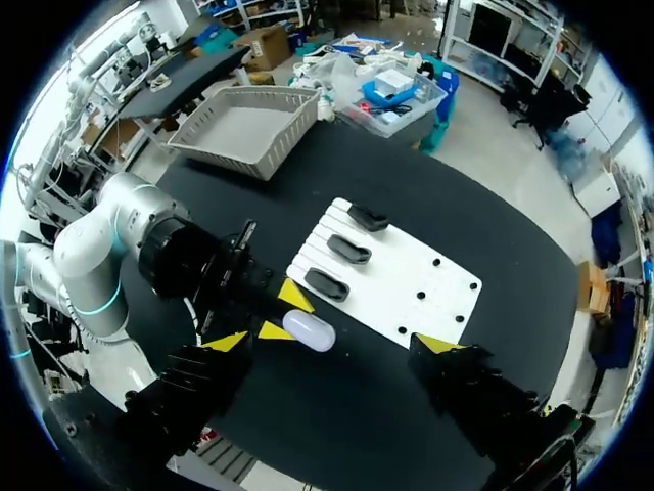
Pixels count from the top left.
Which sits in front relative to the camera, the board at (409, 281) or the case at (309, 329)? the case
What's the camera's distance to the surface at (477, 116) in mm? 1411 mm
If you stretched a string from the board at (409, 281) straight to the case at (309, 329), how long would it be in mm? 203 mm
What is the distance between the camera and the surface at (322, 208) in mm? 374 mm
